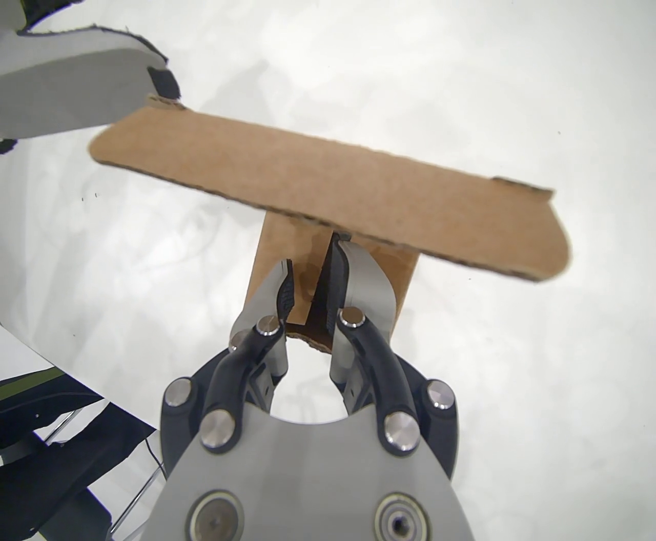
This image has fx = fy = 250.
The surface at 120,253: more than 60 cm from the lens or not? True or false?

False.

Depth-wise, which is further back, the surface at 306,360 or the surface at 122,252?

surface at 122,252

Depth estimate for the surface at 107,435, please. Give it in centimeters. Just the number.

60.1

Depth reading at the surface at 376,146? Give it in centimeters. Just the number.

18.9

Judging from the image, how far is the surface at 122,252 from the surface at 377,124? Give it in centimeters. Just the number.

28.6

